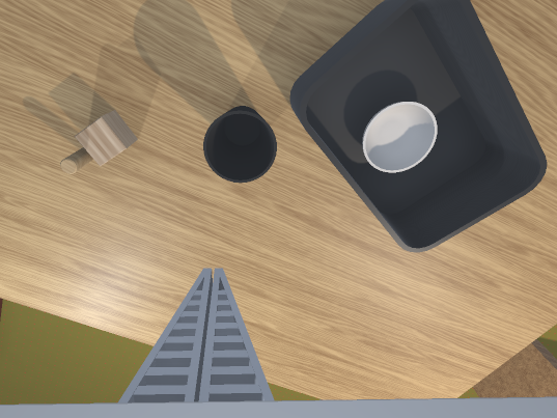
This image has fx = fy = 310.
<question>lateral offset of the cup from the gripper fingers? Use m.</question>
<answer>right: 0.011 m</answer>
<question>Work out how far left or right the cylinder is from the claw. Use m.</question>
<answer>left: 0.183 m</answer>
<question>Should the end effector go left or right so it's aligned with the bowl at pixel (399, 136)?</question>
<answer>right</answer>
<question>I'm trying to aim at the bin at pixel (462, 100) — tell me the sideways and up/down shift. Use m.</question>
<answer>right: 0.280 m; up: 0.026 m</answer>
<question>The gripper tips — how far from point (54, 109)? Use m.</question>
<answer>0.395 m</answer>
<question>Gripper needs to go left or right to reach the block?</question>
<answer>left</answer>
